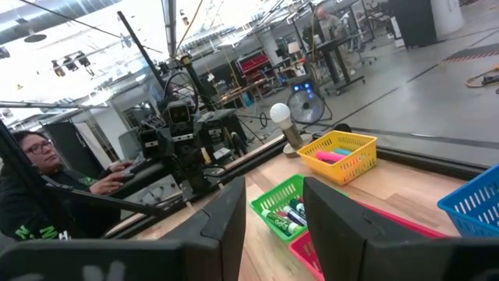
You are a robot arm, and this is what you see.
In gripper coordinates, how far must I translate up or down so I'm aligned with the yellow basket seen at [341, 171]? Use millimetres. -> The gripper should go 158 mm down.
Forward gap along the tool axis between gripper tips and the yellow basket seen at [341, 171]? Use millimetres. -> 320 mm.
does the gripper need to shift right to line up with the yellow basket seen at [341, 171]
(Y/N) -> Y
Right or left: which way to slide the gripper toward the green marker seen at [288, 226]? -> Easy: right.
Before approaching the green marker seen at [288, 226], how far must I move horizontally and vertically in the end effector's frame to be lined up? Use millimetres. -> Go 50 mm right and 210 mm down.
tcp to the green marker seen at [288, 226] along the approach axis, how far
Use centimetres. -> 23.1 cm or so.
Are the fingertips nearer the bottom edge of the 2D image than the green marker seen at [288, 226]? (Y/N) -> N.
